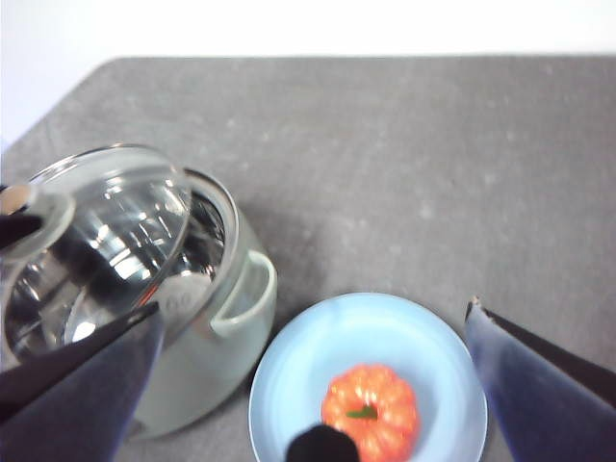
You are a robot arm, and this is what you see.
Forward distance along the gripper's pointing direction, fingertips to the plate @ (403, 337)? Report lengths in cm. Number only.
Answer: 23.4
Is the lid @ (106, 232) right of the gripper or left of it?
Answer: left
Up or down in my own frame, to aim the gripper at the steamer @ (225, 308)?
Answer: down
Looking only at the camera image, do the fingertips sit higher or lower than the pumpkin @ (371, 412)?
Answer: Higher.
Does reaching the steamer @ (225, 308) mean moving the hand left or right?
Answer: left
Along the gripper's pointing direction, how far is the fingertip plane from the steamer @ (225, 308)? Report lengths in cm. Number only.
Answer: 18.0
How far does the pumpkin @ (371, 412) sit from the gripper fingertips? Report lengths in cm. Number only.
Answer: 22.8
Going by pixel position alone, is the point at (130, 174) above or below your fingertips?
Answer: Above.
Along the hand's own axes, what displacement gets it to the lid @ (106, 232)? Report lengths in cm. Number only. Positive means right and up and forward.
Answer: (-22.0, -9.6, 31.2)
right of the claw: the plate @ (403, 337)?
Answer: Yes.
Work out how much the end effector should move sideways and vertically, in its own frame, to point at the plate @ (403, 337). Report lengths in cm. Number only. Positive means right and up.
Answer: (8.5, -17.4)
